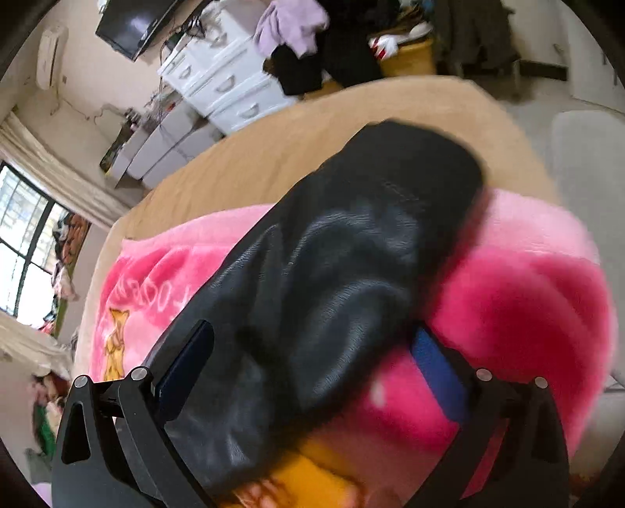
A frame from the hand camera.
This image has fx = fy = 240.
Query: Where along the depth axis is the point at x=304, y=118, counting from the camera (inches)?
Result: 9.6
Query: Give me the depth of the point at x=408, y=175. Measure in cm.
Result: 8.8
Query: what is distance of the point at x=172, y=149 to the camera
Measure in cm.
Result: 125.2
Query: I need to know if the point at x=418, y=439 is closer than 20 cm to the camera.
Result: yep
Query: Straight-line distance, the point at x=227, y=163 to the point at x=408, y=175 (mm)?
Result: 283
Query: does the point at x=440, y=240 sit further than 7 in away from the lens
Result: nope
